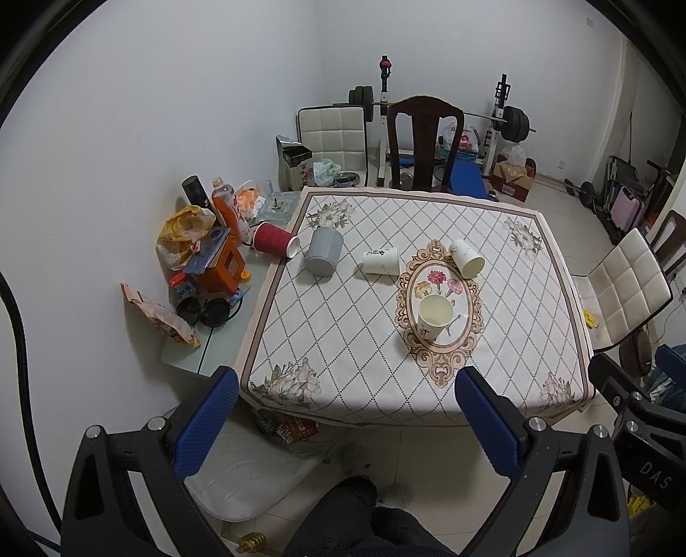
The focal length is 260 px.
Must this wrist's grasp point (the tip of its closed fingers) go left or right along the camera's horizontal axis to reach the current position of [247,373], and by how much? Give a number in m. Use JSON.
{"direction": "left", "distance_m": 0.216}

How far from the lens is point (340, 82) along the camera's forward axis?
5.679 ft

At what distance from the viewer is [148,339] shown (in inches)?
21.50

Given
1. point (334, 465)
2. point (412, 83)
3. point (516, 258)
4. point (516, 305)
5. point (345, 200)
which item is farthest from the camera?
point (412, 83)

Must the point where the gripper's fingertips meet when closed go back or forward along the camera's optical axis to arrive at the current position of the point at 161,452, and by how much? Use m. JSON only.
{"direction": "back", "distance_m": 0.076}

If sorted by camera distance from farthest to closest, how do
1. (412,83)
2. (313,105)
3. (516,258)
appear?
(412,83)
(313,105)
(516,258)

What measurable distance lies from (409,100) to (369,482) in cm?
175.3

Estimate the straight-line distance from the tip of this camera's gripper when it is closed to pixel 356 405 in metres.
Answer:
0.408

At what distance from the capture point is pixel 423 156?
1.263 meters

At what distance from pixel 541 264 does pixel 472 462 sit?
2.965ft

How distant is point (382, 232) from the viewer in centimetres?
74.6

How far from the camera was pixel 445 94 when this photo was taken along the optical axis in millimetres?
1680

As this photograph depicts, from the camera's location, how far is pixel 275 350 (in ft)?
1.861

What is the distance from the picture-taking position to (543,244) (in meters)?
0.688

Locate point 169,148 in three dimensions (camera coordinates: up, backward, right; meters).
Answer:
(0.386, -0.523, -0.474)

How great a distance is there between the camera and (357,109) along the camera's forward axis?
123.7 centimetres

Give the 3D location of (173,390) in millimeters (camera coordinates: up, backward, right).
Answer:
(-304, -638, -519)

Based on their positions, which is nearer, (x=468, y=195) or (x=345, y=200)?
(x=345, y=200)

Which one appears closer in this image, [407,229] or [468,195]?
[407,229]

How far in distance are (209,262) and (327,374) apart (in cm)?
37.7

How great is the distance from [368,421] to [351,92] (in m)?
2.139

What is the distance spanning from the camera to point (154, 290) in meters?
0.569

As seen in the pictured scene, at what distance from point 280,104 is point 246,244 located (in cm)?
86.6

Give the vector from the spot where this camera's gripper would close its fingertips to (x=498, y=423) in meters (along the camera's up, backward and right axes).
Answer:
(-0.012, 0.057, 0.055)

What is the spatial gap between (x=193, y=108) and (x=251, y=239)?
1.567 ft

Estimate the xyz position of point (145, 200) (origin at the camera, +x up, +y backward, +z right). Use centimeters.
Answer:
(22.6, -49.3, -49.7)

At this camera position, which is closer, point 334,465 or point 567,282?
point 567,282
